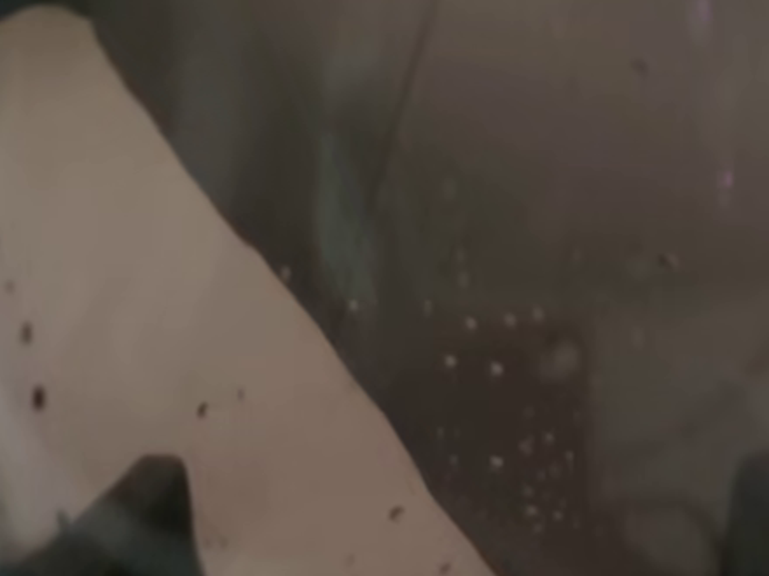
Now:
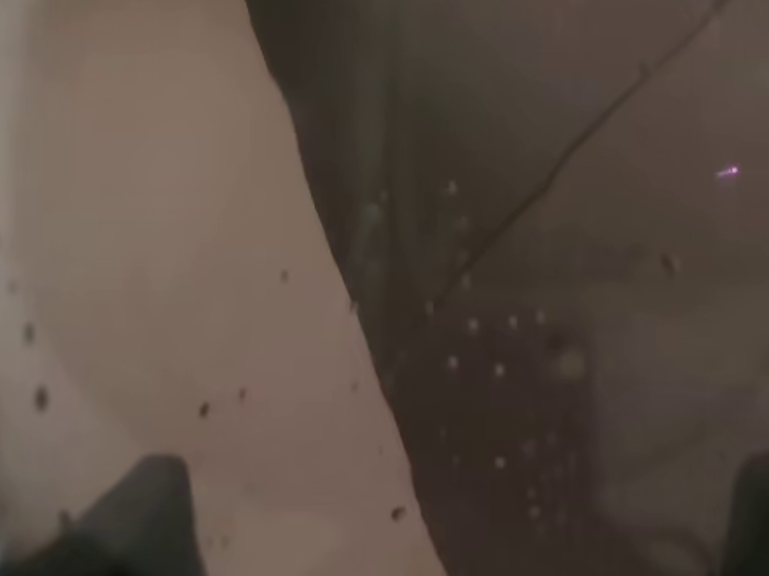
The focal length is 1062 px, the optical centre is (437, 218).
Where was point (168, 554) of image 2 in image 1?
on the gripper
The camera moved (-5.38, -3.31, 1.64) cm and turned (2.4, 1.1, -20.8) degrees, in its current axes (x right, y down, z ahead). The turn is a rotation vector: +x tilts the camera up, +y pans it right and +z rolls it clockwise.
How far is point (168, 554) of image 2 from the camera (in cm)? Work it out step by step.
Same point in image 1: it moves with the camera, so can't triangulate
Depth by eye ≈ 10.4 cm
